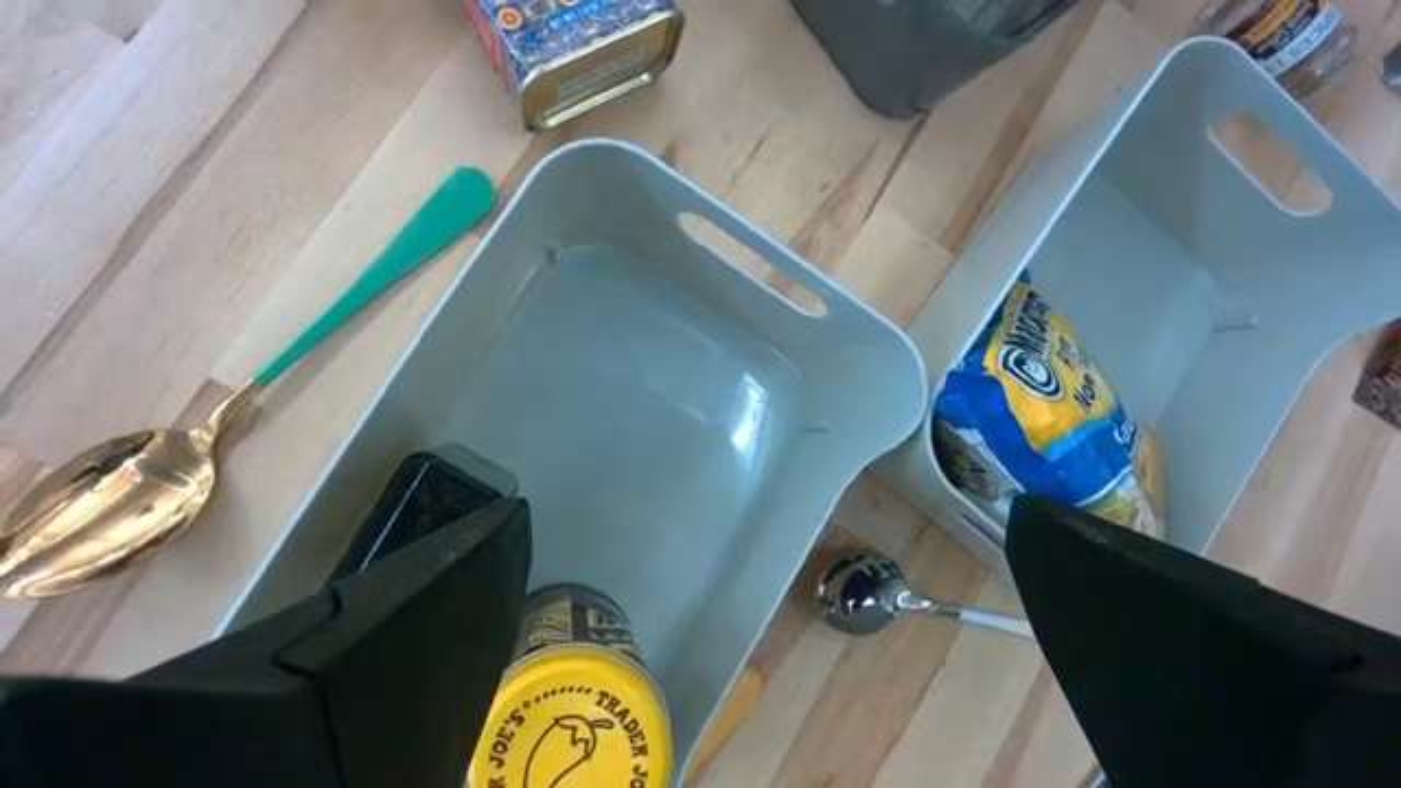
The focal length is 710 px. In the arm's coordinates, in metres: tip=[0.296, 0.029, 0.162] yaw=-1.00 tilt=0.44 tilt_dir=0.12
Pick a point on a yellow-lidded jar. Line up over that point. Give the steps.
Yellow-lidded jar: at (574, 729)
Going straight down, the gripper lands at: (645, 469)
Offset right in the image: about -0.029 m
Offset up in the image: about -0.056 m
Image right, in the arm's axes = (cos(yaw), sin(yaw)) = (cos(-1.00), sin(-1.00)) = (0.540, -0.841)
Image up, in the arm's axes = (-sin(yaw), cos(yaw)) = (0.841, 0.540)
Move = offset right * image right + offset up * image up = -0.029 * (0.540, -0.841) + (-0.056) * (0.841, 0.540) = (-0.063, -0.006) m
Goal = tip + move = (0.296, 0.029) + (-0.063, -0.006) = (0.233, 0.023) m
Length of the move = sqrt((-0.063)^2 + (-0.006)^2) = 0.063 m
Lined up before the move (within 0.02 m)? 0.063 >= 0.02, so no
